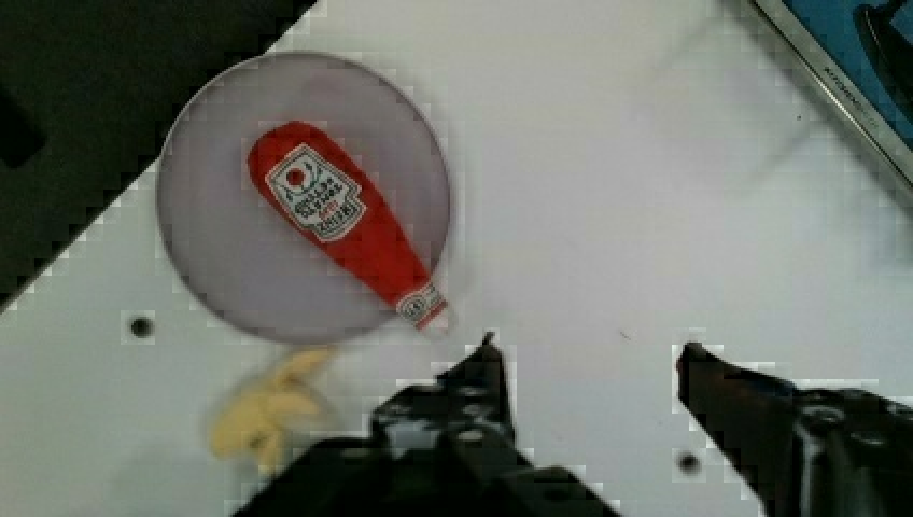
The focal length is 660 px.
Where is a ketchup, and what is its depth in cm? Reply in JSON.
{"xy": [343, 220], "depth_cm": 49.5}
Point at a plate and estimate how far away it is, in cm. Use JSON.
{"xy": [216, 253], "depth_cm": 54.1}
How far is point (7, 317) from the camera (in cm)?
53.3
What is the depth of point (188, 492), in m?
0.543
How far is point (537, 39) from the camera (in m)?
0.555
